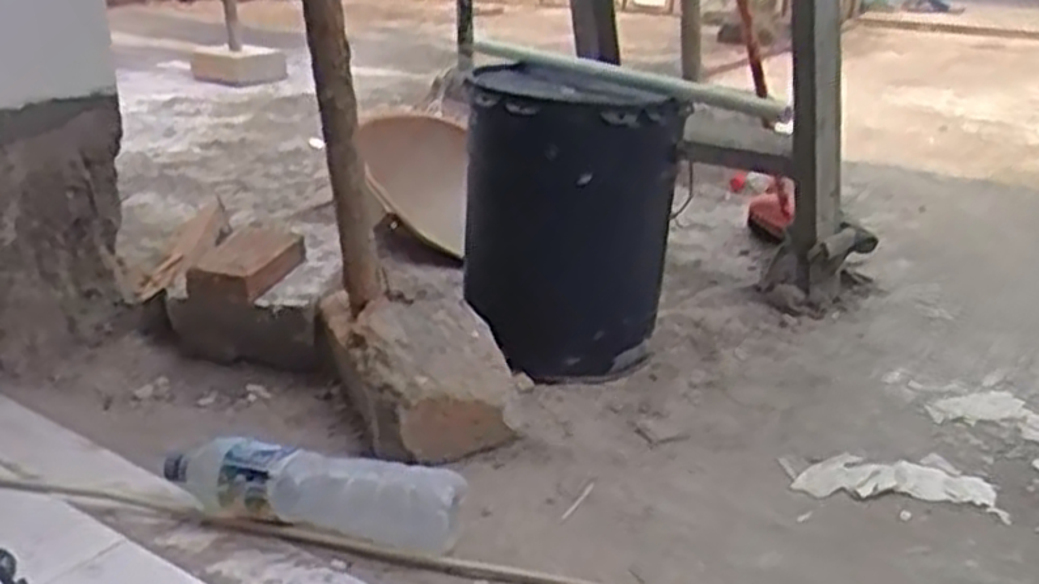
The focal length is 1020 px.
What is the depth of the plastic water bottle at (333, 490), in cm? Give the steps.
Endpoints: (164, 463), (461, 519)
Real size ≈ 31.1 cm
Apparent size = √((461 - 164)² + (519 - 463)²) = 302 px
Distance = focal length · real size / apparent size = 1020 · 31.1 / 302 = 105.0 cm
